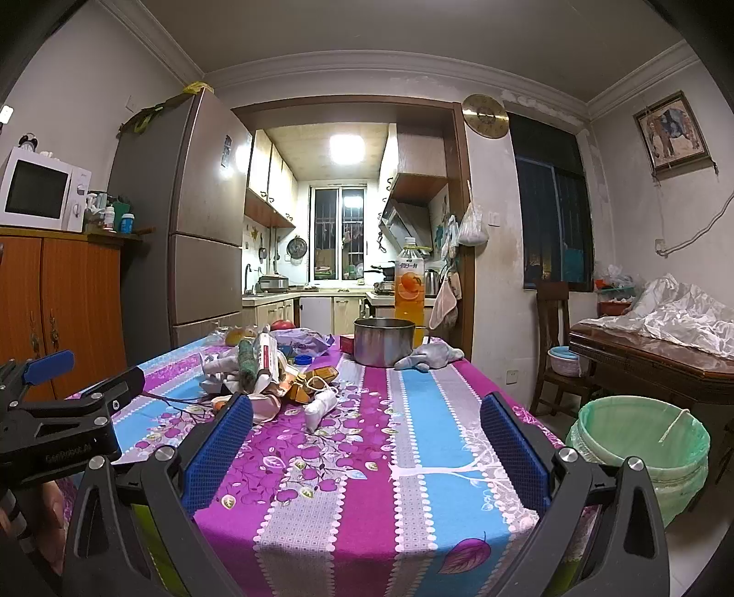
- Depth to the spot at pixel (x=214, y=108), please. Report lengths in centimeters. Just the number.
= 88.6
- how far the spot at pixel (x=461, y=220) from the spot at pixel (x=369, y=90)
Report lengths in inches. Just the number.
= 41.7
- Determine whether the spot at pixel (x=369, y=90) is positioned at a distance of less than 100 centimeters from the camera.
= No
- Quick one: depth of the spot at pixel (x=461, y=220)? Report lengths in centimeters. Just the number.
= 158.4
